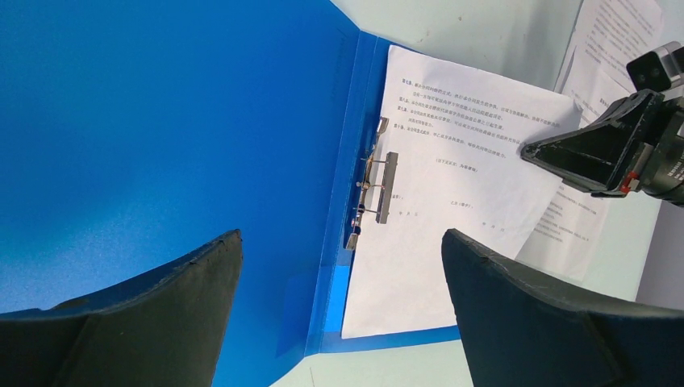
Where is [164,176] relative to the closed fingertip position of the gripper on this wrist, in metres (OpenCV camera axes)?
(-0.132, -0.032, 0.108)

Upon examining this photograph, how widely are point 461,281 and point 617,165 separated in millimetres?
296

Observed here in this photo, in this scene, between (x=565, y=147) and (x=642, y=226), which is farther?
(x=642, y=226)

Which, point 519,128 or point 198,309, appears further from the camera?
point 519,128

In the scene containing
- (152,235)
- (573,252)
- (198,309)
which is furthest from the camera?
(573,252)

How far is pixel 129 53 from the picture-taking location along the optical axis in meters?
0.235

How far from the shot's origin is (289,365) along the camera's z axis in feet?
1.108

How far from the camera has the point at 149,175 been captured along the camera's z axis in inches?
9.95

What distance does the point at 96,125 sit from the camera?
0.233 m

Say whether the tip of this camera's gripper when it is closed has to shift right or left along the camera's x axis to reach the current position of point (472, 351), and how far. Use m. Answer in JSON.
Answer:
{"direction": "right", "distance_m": 0.044}

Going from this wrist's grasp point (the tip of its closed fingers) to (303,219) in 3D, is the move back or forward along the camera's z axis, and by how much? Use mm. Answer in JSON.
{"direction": "forward", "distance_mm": 168}

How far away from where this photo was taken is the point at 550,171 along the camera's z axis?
1.154ft

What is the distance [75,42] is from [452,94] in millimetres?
311

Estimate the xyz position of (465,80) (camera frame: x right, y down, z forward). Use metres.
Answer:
(0.120, -0.113, 0.343)

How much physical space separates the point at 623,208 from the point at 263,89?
64.0 cm

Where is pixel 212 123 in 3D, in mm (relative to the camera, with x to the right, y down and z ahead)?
(-102, -54, 267)

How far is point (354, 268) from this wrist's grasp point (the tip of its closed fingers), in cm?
21.0

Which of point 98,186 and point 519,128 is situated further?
point 519,128

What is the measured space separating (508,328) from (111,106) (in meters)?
0.266

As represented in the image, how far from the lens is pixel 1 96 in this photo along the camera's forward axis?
20.8 cm

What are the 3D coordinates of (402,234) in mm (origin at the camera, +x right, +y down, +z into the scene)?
(62, 43, 373)

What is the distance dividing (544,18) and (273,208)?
0.400 m

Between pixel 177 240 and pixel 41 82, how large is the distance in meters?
0.133

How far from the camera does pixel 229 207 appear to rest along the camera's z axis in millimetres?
283

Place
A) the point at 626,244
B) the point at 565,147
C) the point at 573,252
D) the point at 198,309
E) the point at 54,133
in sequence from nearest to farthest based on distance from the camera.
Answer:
the point at 198,309 < the point at 54,133 < the point at 565,147 < the point at 573,252 < the point at 626,244

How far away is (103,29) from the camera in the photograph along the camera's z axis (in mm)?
226

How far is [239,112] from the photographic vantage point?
0.274 m
